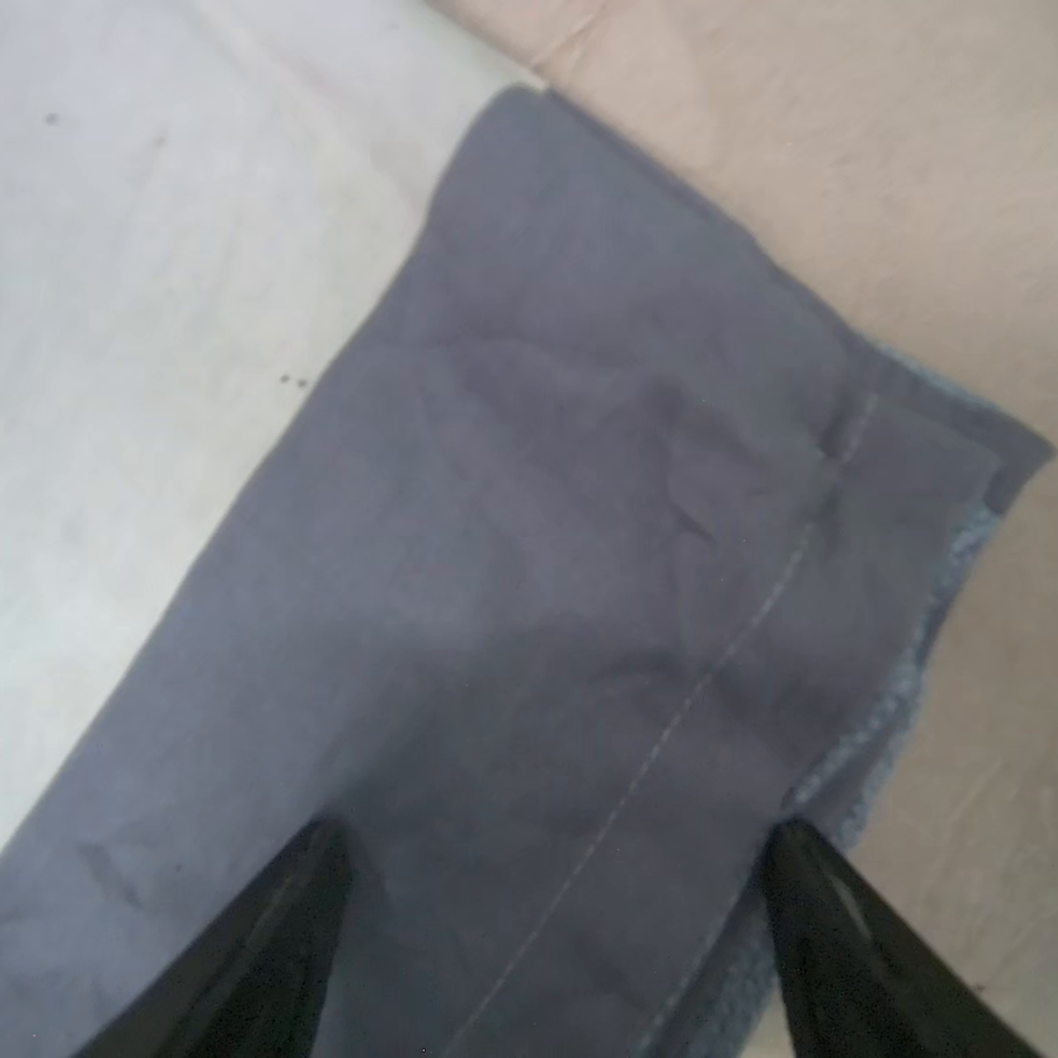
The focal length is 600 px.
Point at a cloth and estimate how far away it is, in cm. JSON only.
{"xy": [553, 619], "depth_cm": 10.1}
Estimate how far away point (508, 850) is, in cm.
10.1
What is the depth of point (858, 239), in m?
0.111
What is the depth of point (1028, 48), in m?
0.113
